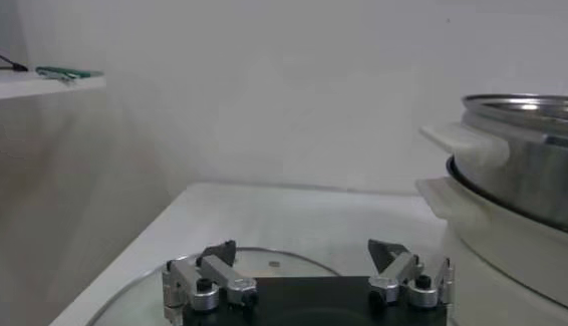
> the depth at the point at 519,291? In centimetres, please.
Close to 25.0 centimetres.
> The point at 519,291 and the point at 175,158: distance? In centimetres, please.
It comes to 60.4 centimetres.
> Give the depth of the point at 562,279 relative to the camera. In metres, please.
Close to 0.224 metres.
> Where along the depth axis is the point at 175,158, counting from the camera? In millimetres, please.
Depth: 683 millimetres.
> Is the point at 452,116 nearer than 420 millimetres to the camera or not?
no
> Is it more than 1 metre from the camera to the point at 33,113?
no
